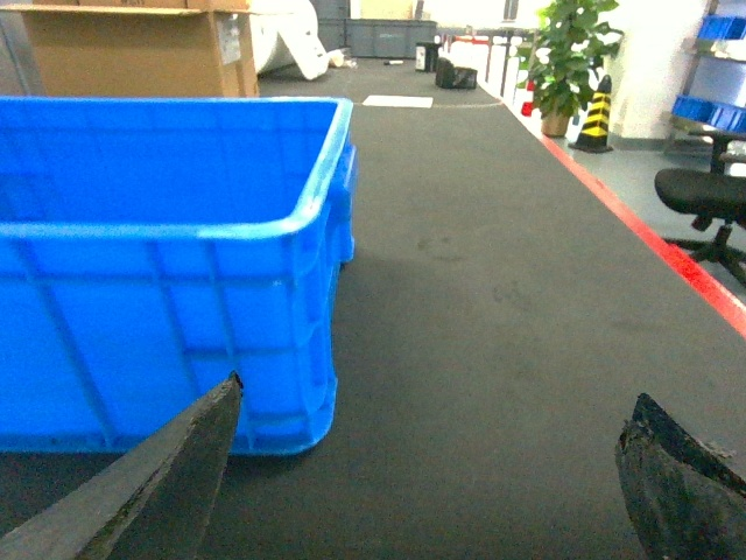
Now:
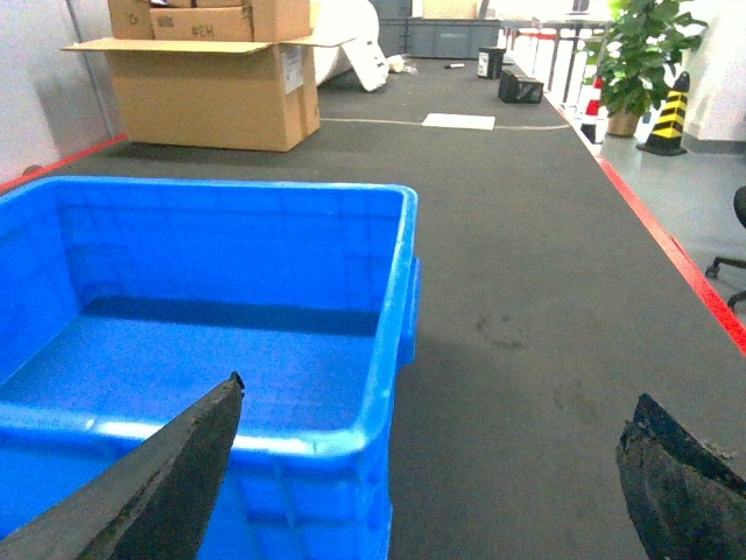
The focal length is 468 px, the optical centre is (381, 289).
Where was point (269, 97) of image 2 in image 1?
[205, 66]
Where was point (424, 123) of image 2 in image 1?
[365, 102]
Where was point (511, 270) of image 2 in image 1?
[450, 207]
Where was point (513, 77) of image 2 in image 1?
[449, 64]
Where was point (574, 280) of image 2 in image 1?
[509, 212]
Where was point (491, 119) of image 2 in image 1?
[429, 99]
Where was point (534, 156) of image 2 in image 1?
[470, 126]
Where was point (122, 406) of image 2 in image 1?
hidden
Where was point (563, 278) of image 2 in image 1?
[499, 211]
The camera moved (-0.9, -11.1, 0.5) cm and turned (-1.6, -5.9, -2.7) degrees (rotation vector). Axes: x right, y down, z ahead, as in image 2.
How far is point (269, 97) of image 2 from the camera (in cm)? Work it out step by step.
Match in image 1: (205, 66)
Lens distortion: small
Corrected for the turn = (205, 66) rotated by (1.6, 5.9, 2.7) degrees = (267, 50)
Shift in y = 50 - 97 = -47 px
Pixels from centre = 50 - 289 = -239 px
Depth = (focal length * move down - pixels from centre * move ahead) / shift = (468 * (-11.1) - (-239) * 0.5) / (-47) = (-5194.8 - (-119.5)) / (-47) = -5075.3 / (-47) = 108.0 cm
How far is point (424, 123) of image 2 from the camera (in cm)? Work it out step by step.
Match in image 1: (365, 102)
Lens distortion: small
Corrected for the turn = (365, 102) rotated by (1.6, 5.9, 2.7) degrees = (423, 87)
Shift in y = 87 - 123 = -36 px
Pixels from centre = 87 - 289 = -202 px
Depth = (focal length * move down - pixels from centre * move ahead) / shift = (468 * (-11.1) - (-202) * 0.5) / (-36) = (-5194.8 - (-101)) / (-36) = -5093.8 / (-36) = 141.5 cm
